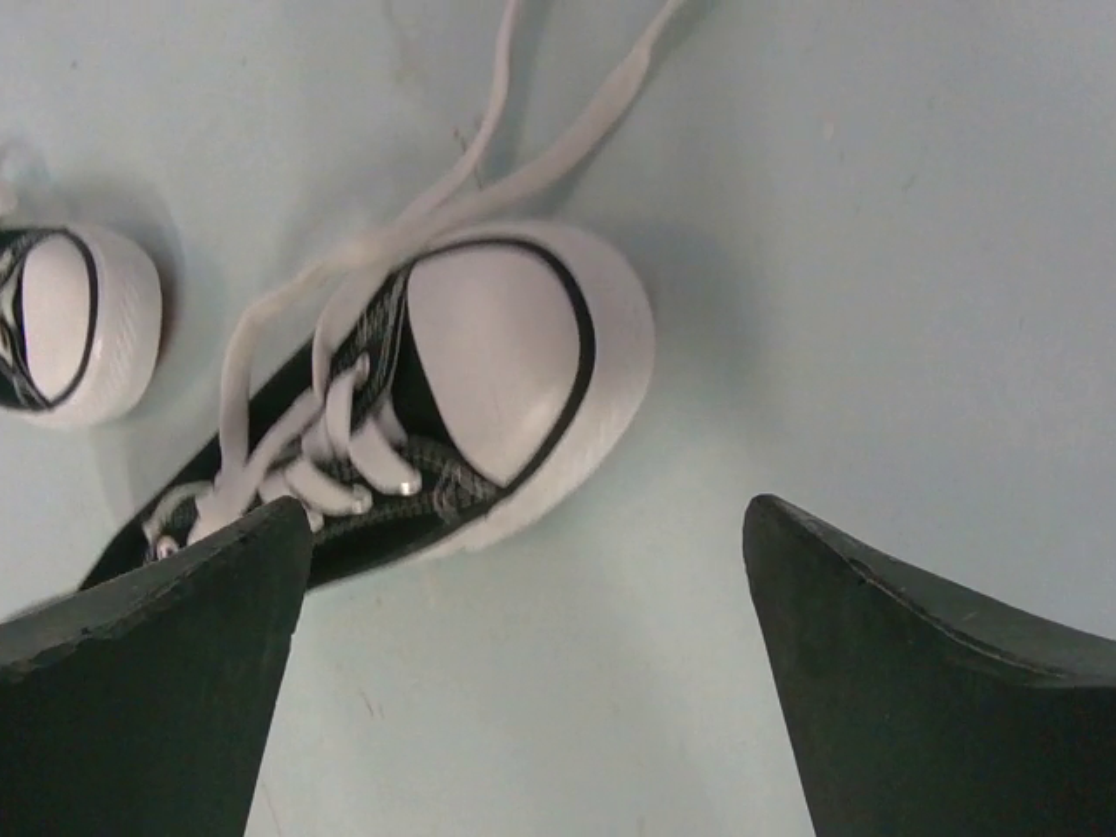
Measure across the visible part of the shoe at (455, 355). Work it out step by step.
Real span ≈ 10.5 cm
Opposite edges: (335, 253), (592, 471)
Apparent span = √((592 - 335)² + (471 - 253)²) = 337 px
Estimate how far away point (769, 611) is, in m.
0.13
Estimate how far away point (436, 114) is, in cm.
25.6
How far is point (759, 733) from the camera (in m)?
0.20
